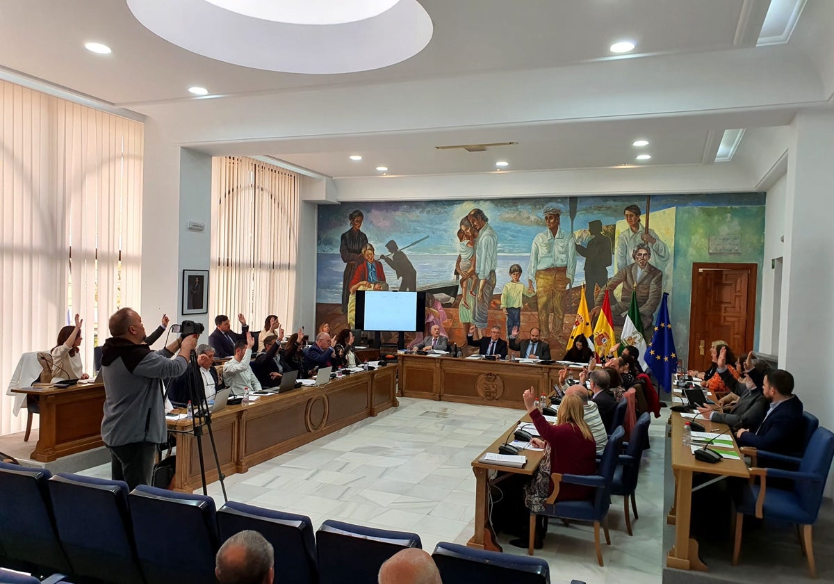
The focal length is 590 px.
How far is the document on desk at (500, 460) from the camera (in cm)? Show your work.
Endpoints: (481, 456), (526, 462)
Real span ≈ 36.7 cm
Apparent span = √((526 − 481)² + (462 − 456)²) = 45 px
Depth = focal length × real span / apparent span = 590 × 36.7 / 45 = 481.2 cm
